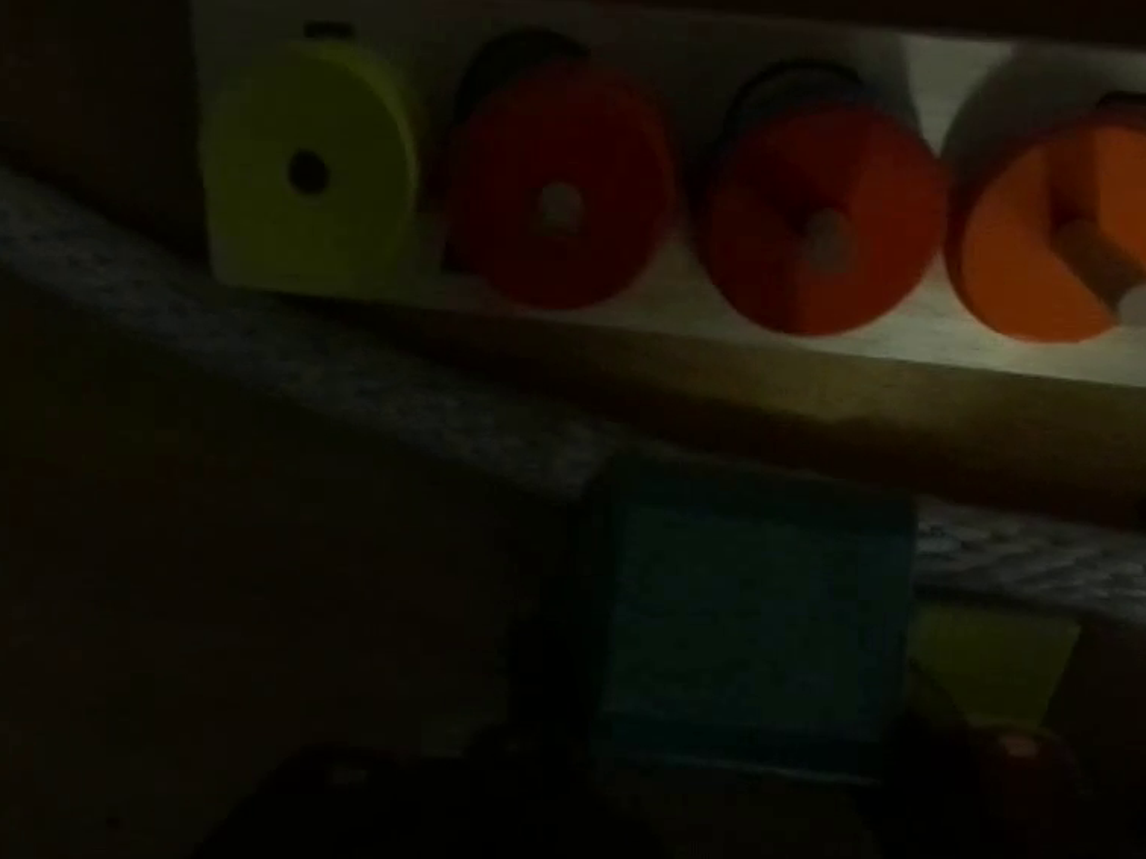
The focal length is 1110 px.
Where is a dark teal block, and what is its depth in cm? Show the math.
Location: (746, 564)
Edge pixels: (579, 599), (906, 636)
Size in pixels = sqrt((906 - 579)^2 + (636 - 599)^2) = 329 px
Actual size ≈ 4.2 cm
Distance = focal length * actual size / size in pixels = 1110 * 4.2 / 329 = 14.2 cm
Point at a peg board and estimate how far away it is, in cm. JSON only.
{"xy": [989, 90], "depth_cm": 17.4}
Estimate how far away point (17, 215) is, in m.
0.208
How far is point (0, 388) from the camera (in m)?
0.241
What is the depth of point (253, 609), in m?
0.264
